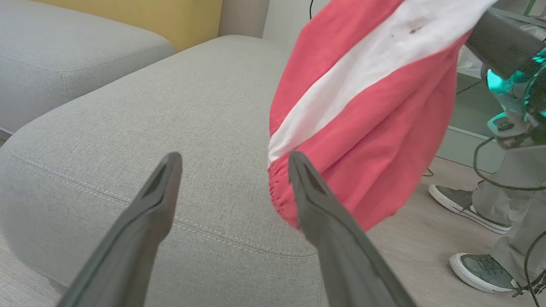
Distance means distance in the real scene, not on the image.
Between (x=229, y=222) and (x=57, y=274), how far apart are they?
1.056 feet

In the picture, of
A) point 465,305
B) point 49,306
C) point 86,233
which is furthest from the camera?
point 465,305

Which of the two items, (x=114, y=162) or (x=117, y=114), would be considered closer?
(x=114, y=162)

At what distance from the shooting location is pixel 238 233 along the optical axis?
34.3cm

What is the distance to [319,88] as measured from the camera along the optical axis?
164 mm

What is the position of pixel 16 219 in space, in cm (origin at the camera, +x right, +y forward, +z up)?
(-38.9, 36.8, -10.3)

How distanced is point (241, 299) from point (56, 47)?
75.5 cm

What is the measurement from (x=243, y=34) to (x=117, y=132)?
984 mm

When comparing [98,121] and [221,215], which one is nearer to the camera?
[221,215]

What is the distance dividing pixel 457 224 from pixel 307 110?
110.6 cm

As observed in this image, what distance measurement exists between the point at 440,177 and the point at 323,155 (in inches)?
52.90

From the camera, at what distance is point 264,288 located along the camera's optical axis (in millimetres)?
344

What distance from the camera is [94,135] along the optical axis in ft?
1.265

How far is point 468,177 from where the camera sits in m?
1.356

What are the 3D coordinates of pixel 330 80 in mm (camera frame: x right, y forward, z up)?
(34, 162, 44)

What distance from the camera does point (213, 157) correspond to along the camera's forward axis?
0.403 metres

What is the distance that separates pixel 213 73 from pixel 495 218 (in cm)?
106.5

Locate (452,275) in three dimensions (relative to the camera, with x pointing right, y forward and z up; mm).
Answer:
(505, 836, -344)

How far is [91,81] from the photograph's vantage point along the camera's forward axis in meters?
0.622

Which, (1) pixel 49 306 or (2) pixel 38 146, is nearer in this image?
(2) pixel 38 146

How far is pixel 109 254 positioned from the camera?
0.213 feet

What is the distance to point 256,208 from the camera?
364 millimetres

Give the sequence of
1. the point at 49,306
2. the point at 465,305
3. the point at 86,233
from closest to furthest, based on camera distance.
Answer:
1. the point at 86,233
2. the point at 49,306
3. the point at 465,305
